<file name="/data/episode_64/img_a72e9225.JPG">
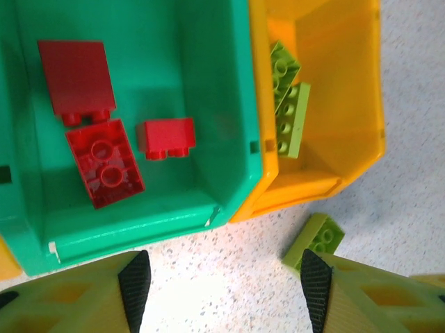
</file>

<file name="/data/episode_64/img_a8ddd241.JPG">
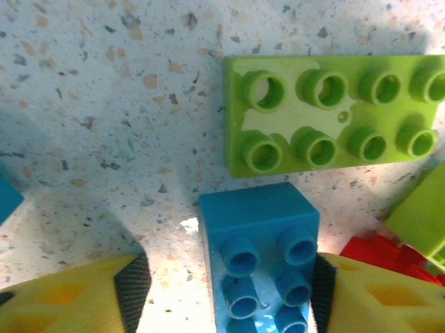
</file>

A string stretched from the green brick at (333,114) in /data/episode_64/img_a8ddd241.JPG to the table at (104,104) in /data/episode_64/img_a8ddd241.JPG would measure 0.06 meters.
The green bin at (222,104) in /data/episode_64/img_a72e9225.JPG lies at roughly 0.16 meters from the camera.
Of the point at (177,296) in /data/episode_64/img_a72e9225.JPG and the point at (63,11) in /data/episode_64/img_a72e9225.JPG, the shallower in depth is the point at (63,11) in /data/episode_64/img_a72e9225.JPG.
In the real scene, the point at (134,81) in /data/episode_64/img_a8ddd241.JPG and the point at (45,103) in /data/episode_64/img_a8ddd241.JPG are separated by 0.02 meters, point to point.
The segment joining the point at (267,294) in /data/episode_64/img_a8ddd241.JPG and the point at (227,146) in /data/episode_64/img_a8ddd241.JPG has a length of 0.05 meters.
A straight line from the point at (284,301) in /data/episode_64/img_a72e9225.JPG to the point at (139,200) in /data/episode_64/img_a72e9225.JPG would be 0.19 meters long.
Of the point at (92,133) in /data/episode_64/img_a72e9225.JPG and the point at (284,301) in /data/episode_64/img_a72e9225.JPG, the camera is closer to the point at (92,133) in /data/episode_64/img_a72e9225.JPG.
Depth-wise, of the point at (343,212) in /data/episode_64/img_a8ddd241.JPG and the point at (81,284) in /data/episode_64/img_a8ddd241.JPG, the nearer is the point at (81,284) in /data/episode_64/img_a8ddd241.JPG.
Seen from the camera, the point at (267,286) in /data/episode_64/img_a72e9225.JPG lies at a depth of 0.26 meters.
